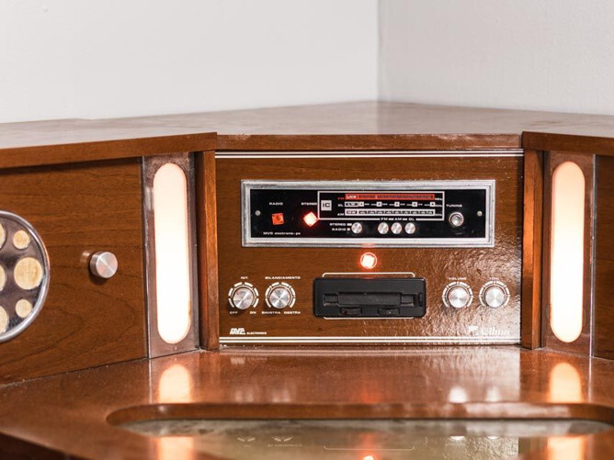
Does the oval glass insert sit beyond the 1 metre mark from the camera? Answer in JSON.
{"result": true}
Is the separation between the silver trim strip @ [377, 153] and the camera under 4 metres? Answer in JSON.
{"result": true}
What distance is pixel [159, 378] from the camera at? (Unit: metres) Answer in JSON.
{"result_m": 1.85}
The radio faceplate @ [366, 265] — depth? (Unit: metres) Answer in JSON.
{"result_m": 1.95}
